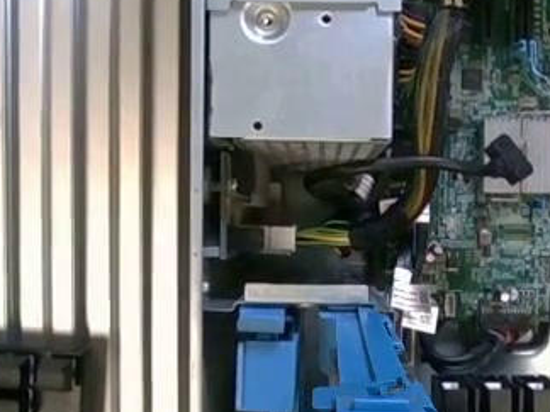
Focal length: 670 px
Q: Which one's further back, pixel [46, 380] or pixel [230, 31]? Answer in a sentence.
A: Of pixel [46, 380] and pixel [230, 31], the one farther from the camera is pixel [46, 380].
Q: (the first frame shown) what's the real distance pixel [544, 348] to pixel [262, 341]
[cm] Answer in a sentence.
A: In the real scene, pixel [544, 348] and pixel [262, 341] are separated by 21.6 cm, point to point.
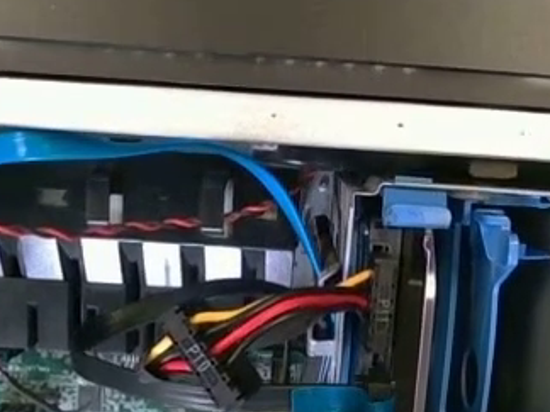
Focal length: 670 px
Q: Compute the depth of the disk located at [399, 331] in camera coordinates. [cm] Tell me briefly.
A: The disk located at [399, 331] sits 17.3 cm from the camera.
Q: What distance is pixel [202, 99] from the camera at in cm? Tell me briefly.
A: The camera is separated from pixel [202, 99] by 15.2 cm.
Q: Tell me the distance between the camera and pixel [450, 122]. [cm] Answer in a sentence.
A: The distance between the camera and pixel [450, 122] comes out to 14.9 cm.
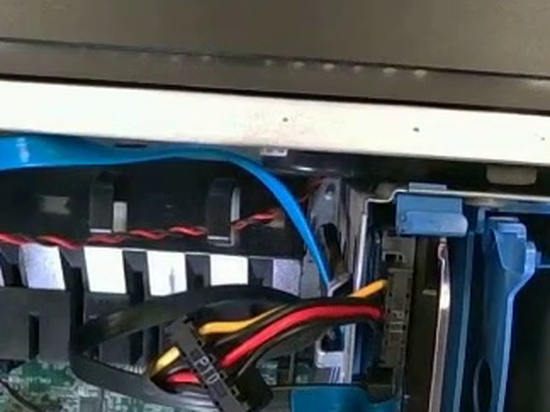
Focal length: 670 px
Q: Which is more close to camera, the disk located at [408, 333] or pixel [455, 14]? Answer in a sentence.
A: Of the disk located at [408, 333] and pixel [455, 14], the lower depth value goes to pixel [455, 14].
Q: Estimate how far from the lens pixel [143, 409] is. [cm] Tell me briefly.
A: Looking through the camera, pixel [143, 409] is about 31.1 cm away.
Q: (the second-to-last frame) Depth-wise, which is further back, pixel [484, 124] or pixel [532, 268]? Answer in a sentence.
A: Between pixel [484, 124] and pixel [532, 268], the more distant from the lens is pixel [532, 268].
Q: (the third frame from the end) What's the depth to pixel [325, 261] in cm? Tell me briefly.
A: Pixel [325, 261] sits 32.1 cm from the camera.
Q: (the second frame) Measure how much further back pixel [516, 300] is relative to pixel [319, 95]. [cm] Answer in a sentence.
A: Subtracting the depth of pixel [319, 95] from that of pixel [516, 300] gives 7.1 cm.
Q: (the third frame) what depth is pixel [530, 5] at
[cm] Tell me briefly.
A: Pixel [530, 5] is at a depth of 14.2 cm.
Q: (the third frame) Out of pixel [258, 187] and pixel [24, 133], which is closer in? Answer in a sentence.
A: From the camera's viewpoint, the closer of pixel [258, 187] and pixel [24, 133] is pixel [24, 133].
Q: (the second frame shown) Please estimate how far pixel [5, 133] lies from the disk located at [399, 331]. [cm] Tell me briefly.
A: Pixel [5, 133] and the disk located at [399, 331] are 10.8 cm apart.
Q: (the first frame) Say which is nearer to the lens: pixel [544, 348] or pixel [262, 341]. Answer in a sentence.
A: Between pixel [544, 348] and pixel [262, 341], the one that comes first in depth is pixel [262, 341].
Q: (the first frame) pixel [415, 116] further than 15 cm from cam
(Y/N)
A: Y
